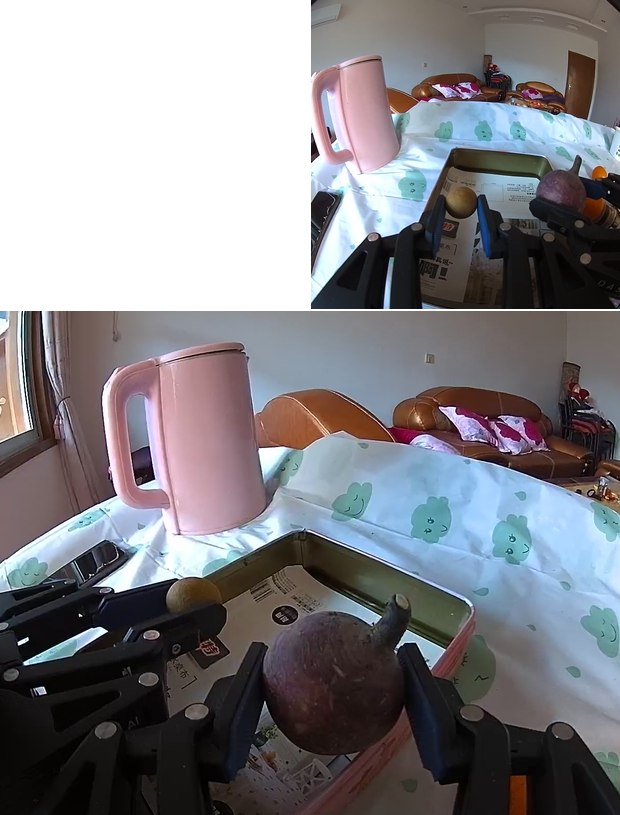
[request] From the camera, how far is the purple stemmed fruit near <334, 685>? Use inches.
[reply] ~3.3 inches
[request] From the camera, how far is the spot at <545, 683>? Use inches.
[reply] ~6.1 inches
[request] From the camera, how far is the spot at <81, 644>? Use inches.
[reply] ~8.2 inches
[request] From the camera, how far is the spot at <562, 401>? Use inches.
[reply] ~106.3 inches
[request] From the camera, how far is the spot at <547, 452>? Use inches.
[reply] ~86.2 inches
[request] From the camera, how far is the spot at <318, 363>? Use inches.
[reply] ~81.9 inches
[request] Work out whether the spot at <107, 585> or the spot at <521, 451> is the more distant one.
[reply] The spot at <521, 451>
